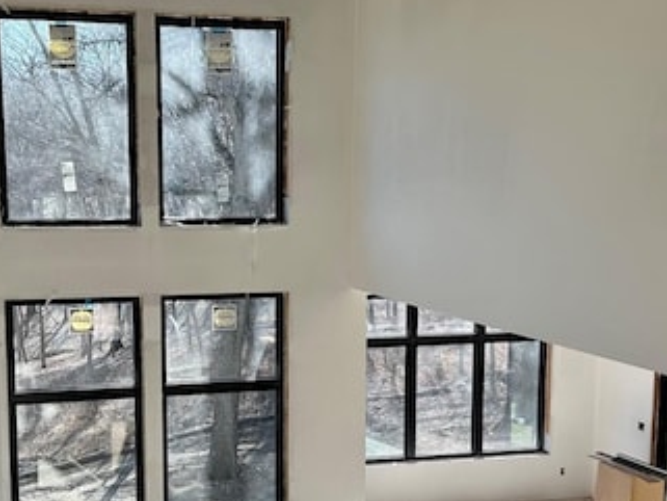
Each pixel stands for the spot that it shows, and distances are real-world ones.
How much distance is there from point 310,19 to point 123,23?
4.42ft

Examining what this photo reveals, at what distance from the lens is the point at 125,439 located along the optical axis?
265 inches

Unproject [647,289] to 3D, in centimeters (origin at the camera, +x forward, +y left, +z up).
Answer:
(408, -128, -17)

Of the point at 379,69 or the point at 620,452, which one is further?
the point at 620,452

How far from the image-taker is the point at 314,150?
23.1ft

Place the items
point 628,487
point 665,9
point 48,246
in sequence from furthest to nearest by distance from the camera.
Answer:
point 628,487 > point 48,246 > point 665,9

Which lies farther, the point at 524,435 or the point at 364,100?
the point at 524,435

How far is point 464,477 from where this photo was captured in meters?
9.54

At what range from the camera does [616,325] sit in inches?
168

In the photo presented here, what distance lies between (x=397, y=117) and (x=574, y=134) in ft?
6.38

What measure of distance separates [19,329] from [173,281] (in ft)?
3.74

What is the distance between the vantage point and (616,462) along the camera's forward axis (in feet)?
28.8

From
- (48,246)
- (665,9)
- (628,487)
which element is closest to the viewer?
(665,9)

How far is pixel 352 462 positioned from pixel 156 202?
8.26ft

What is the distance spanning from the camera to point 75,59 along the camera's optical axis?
6.44 metres

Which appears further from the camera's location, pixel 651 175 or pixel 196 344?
pixel 196 344

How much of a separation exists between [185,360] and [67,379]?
34.6 inches

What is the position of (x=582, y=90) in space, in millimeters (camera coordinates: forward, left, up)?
(4499, -1110, 714)

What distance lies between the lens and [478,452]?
9.69 meters

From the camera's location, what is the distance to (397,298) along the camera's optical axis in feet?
20.8

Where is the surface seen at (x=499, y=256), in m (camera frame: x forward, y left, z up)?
(5.11, -0.86, -0.04)

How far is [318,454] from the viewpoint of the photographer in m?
7.20

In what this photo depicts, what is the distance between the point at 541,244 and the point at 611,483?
4657 millimetres
